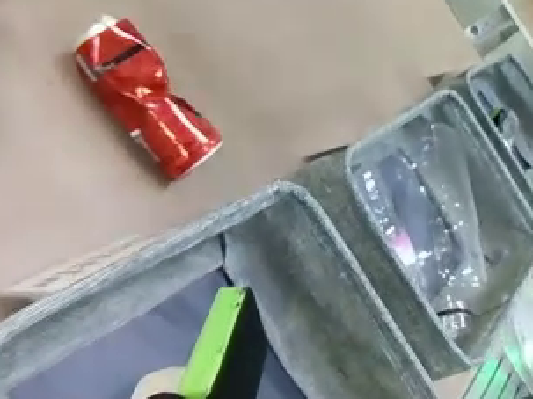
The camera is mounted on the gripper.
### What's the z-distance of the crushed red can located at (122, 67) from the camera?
447 mm

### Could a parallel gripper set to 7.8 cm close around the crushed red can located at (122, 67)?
yes

